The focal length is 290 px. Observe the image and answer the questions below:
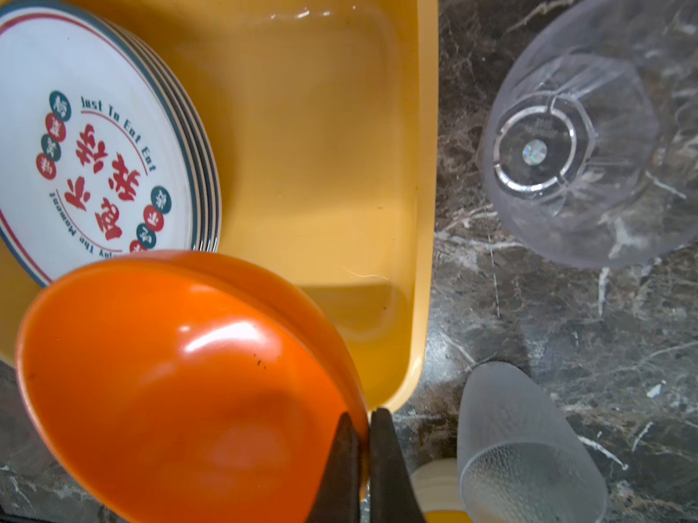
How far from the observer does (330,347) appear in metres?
0.08

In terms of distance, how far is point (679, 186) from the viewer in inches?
6.27

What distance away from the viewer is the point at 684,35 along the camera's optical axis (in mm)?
142

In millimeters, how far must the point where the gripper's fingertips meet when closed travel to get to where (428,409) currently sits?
179

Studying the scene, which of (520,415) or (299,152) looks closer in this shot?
(520,415)

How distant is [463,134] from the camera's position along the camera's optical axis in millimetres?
183

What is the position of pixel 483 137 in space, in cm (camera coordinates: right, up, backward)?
(8.3, 7.2, -17.5)

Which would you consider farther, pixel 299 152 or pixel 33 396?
pixel 299 152

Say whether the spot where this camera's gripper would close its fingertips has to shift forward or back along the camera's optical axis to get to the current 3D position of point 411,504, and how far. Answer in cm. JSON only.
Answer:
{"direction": "back", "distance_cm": 3.5}

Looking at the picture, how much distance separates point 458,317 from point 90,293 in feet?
0.68

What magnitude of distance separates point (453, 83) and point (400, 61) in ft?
0.11

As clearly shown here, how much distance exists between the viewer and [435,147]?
0.12m

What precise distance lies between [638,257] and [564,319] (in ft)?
0.18

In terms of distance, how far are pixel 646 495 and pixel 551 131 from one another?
0.28 meters

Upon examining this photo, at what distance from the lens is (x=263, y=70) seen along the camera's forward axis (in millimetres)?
199

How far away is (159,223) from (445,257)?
0.685 ft

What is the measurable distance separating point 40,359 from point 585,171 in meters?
0.26

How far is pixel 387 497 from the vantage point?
0.06m

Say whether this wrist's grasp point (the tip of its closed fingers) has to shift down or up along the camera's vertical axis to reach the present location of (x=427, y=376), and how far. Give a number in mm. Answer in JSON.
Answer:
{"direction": "down", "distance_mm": 39}

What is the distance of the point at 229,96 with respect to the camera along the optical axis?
0.21 metres

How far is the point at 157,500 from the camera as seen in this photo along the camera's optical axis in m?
0.12

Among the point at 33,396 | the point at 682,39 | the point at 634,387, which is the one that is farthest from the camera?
the point at 634,387

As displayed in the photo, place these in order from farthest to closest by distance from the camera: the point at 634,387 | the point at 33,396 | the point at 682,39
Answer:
the point at 634,387
the point at 682,39
the point at 33,396

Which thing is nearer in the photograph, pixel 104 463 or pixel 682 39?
pixel 104 463

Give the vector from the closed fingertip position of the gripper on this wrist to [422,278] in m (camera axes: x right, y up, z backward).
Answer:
(0.031, 0.042, -0.046)

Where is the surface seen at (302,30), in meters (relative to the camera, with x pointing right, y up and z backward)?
(-0.028, 0.136, -0.186)

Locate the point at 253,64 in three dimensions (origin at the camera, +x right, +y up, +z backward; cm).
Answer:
(-6.3, 12.4, -20.0)
